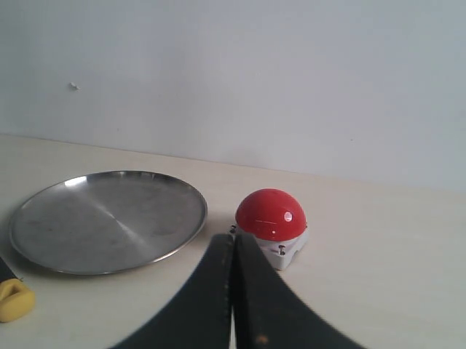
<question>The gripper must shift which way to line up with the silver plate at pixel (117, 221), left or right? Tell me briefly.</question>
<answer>Left, judging by the image.</answer>
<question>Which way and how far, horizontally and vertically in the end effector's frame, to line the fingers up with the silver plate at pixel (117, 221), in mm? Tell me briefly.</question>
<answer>Go 157 millimetres left and 180 millimetres down.</answer>
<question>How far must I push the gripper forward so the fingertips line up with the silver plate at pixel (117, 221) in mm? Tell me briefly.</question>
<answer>That'd be 344 millimetres.</answer>
